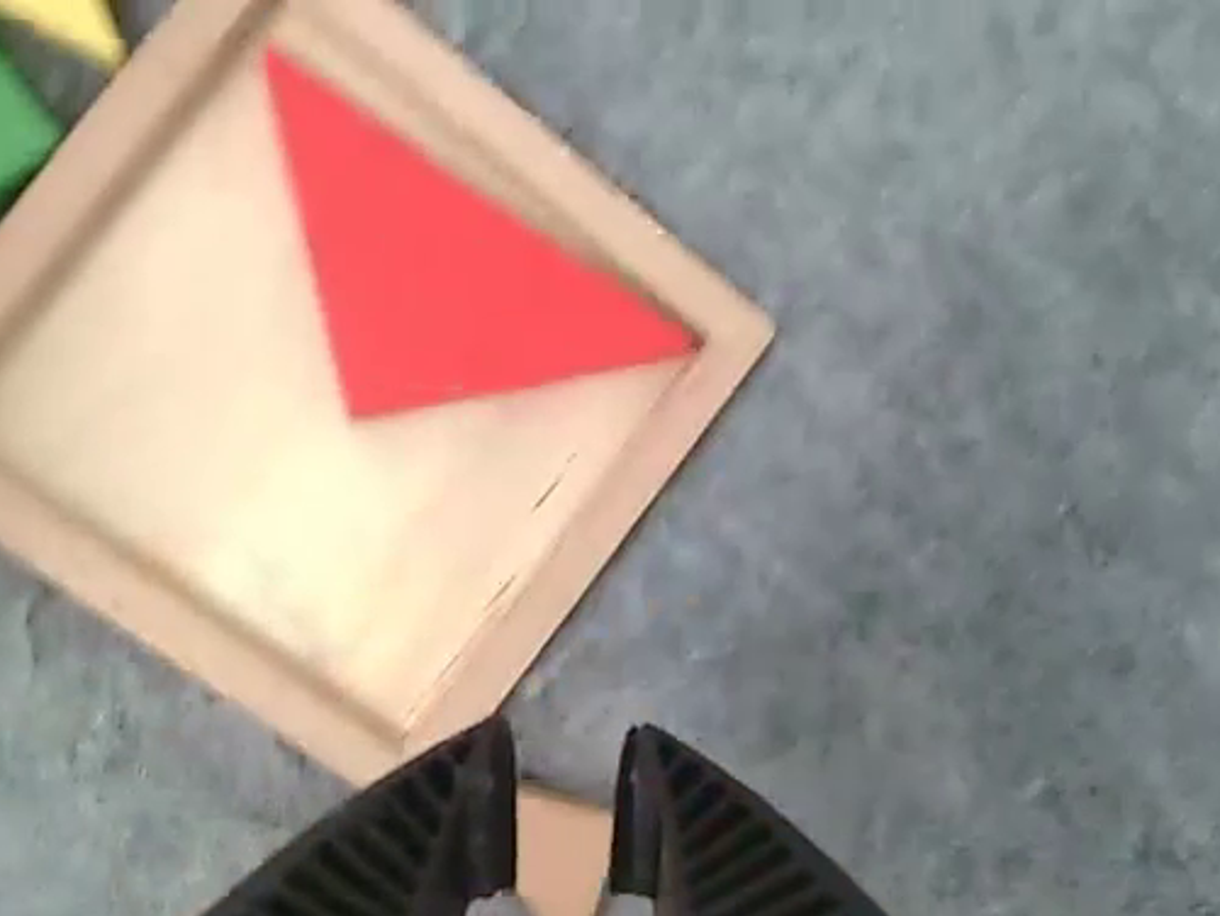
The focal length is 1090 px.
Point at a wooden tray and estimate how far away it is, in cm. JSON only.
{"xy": [118, 403], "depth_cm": 20.7}
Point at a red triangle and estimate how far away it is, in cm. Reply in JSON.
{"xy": [451, 303], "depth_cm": 20.7}
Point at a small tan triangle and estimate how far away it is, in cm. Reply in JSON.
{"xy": [566, 834], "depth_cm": 22.2}
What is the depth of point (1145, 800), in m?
0.248
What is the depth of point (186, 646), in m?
0.205
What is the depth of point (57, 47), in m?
0.202
